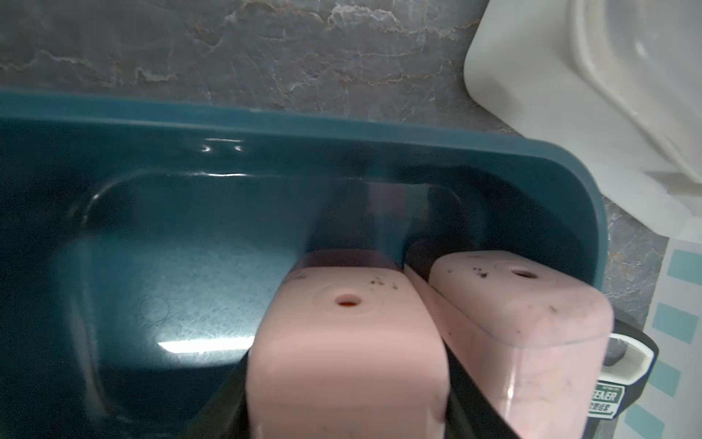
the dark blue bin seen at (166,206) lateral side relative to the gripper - Left
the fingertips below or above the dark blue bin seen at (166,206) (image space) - Below
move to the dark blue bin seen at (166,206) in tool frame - Left by 86 mm; up by 38 mm; forward by 42 mm
